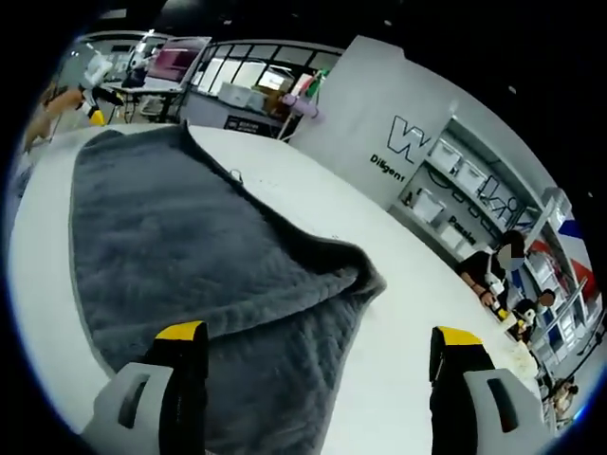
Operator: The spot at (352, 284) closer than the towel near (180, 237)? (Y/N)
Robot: N.
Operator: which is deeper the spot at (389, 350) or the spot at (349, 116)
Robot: The spot at (349, 116).
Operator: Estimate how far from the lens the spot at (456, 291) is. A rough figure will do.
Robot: 0.59m.
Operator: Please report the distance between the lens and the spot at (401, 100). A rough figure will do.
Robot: 2.00m.
